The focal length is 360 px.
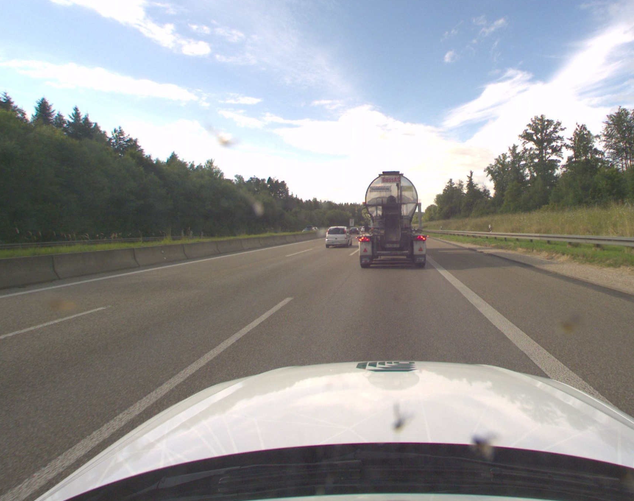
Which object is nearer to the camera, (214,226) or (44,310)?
(44,310)

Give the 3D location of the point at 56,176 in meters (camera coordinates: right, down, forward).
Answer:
(-26.83, -7.95, 43.00)

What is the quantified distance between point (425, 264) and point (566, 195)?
76.5 meters

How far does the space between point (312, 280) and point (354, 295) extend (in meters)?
2.57

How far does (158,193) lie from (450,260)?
45.4 metres

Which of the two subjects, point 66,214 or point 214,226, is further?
point 214,226

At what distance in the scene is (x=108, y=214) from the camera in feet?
153

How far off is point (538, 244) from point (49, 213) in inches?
1674

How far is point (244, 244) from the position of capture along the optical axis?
2712 centimetres

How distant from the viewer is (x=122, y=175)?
4729cm

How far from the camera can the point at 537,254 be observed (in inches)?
599

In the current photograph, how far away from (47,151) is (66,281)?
117 ft

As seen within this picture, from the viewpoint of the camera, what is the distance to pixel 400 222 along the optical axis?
12.7 metres

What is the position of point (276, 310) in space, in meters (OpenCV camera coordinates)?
(-0.67, 1.08, 6.96)

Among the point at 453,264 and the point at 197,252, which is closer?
the point at 453,264

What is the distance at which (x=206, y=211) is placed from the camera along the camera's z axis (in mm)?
65763

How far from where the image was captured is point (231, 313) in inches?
274

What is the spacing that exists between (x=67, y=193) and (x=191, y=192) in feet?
63.4

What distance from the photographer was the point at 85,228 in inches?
1660

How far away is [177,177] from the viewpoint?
6000 cm

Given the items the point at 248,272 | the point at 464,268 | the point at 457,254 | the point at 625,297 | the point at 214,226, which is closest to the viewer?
the point at 625,297

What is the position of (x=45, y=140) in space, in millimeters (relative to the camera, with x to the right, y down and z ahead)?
(-24863, -10411, 38213)

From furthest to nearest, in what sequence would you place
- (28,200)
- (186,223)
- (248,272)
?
1. (186,223)
2. (28,200)
3. (248,272)
